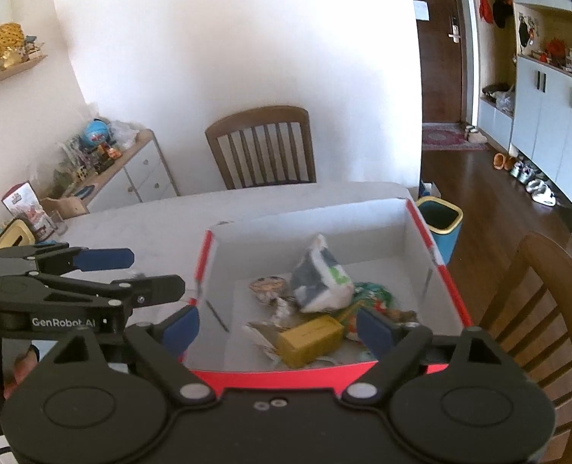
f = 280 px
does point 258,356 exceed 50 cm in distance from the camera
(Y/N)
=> N
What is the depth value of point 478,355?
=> ~6.8 cm
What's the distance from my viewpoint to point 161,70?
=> ~105.4 cm
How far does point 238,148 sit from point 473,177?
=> ~174.8 cm
